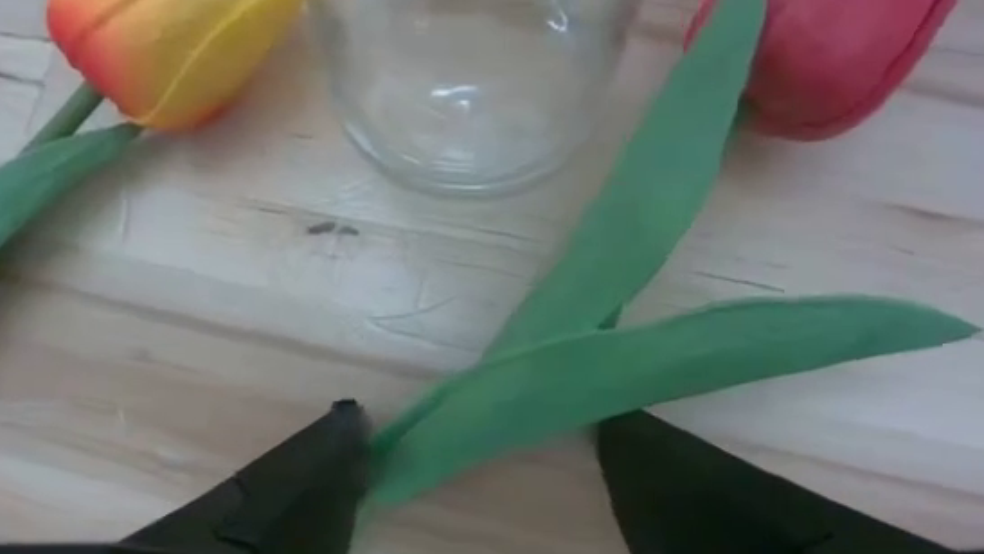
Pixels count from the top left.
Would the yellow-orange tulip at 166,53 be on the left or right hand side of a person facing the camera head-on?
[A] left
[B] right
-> B
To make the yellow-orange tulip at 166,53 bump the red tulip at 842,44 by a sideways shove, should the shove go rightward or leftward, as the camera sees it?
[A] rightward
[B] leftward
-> A
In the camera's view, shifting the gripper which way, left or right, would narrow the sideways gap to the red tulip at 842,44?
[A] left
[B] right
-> B
